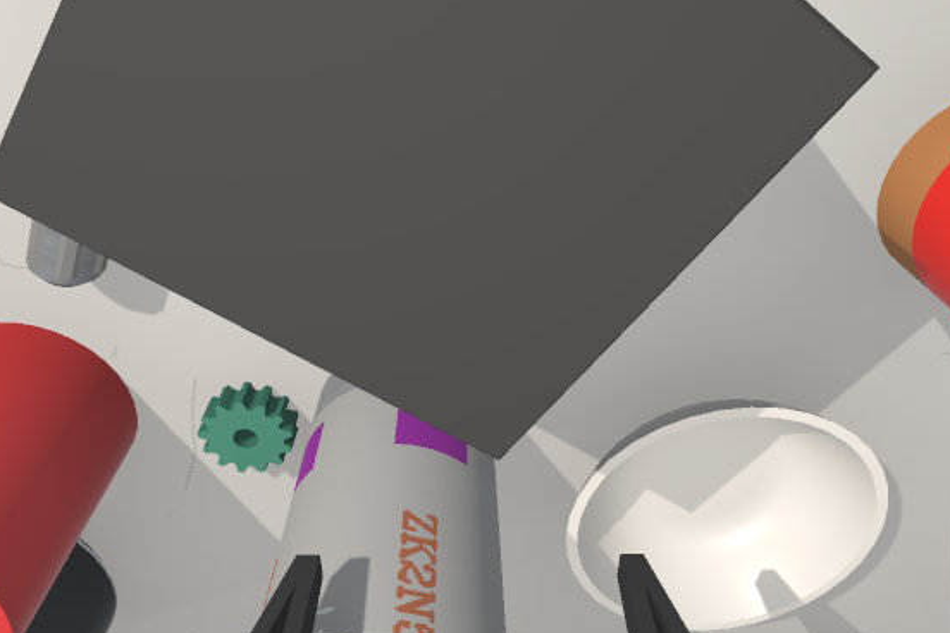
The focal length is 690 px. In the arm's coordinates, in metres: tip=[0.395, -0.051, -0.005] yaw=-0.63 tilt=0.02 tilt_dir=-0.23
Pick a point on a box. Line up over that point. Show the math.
Box: pixel (415, 98)
Spot straight below the gripper: (465, 320)
Offset right in the image: about -0.006 m
Offset up in the image: about 0.078 m
Image right, in the arm's axes = (cos(yaw), sin(yaw)) = (cos(-0.63), sin(-0.63)) = (0.808, -0.589)
Image up, in the arm's axes = (-sin(yaw), cos(yaw)) = (0.589, 0.808)
Move = offset right * image right + offset up * image up = -0.006 * (0.808, -0.589) + 0.078 * (0.589, 0.808) = (0.041, 0.067) m
Target = tip + move = (0.395, -0.051) + (0.041, 0.067) = (0.436, 0.016) m
Length of the move = sqrt(0.041^2 + 0.067^2) = 0.079 m
Lined up before the move (within 0.02 m)? 0.079 >= 0.02, so no
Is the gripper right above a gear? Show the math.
Gear: pixel (246, 415)
Spot straight below the gripper: (465, 320)
Offset right in the image: about -0.057 m
Offset up in the image: about -0.023 m
Image right, in the arm's axes = (cos(yaw), sin(yaw)) = (cos(-0.63), sin(-0.63)) = (0.808, -0.589)
Image up, in the arm's axes = (-sin(yaw), cos(yaw)) = (0.589, 0.808)
Move = offset right * image right + offset up * image up = -0.057 * (0.808, -0.589) + (-0.023) * (0.589, 0.808) = (-0.060, 0.015) m
Target = tip + move = (0.395, -0.051) + (-0.060, 0.015) = (0.335, -0.036) m
Length of the move = sqrt((-0.060)^2 + 0.015^2) = 0.062 m
Lined up (within 0.02 m)? 0.062 >= 0.02, so no
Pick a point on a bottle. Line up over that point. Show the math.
Bottle: pixel (394, 534)
Spot straight below the gripper: (465, 320)
Offset right in the image: about -0.014 m
Offset up in the image: about -0.006 m
Image right, in the arm's axes = (cos(yaw), sin(yaw)) = (cos(-0.63), sin(-0.63)) = (0.808, -0.589)
Image up, in the arm's axes = (-sin(yaw), cos(yaw)) = (0.589, 0.808)
Move = offset right * image right + offset up * image up = -0.014 * (0.808, -0.589) + (-0.006) * (0.589, 0.808) = (-0.015, 0.003) m
Target = tip + move = (0.395, -0.051) + (-0.015, 0.003) = (0.380, -0.048) m
Length of the move = sqrt((-0.015)^2 + 0.003^2) = 0.015 m
Lined up before the move (within 0.02 m)? 0.015 < 0.02, so yes
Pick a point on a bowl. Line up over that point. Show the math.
Bowl: pixel (730, 510)
Spot straight below the gripper: (465, 320)
Offset right in the image: about 0.080 m
Offset up in the image: about -0.067 m
Image right, in the arm's axes = (cos(yaw), sin(yaw)) = (cos(-0.63), sin(-0.63)) = (0.808, -0.589)
Image up, in the arm's axes = (-sin(yaw), cos(yaw)) = (0.589, 0.808)
Move = offset right * image right + offset up * image up = 0.080 * (0.808, -0.589) + (-0.067) * (0.589, 0.808) = (0.025, -0.101) m
Target = tip + move = (0.395, -0.051) + (0.025, -0.101) = (0.420, -0.152) m
Length of the move = sqrt(0.025^2 + (-0.101)^2) = 0.104 m
Lined up before the move (within 0.02 m)? 0.104 >= 0.02, so no
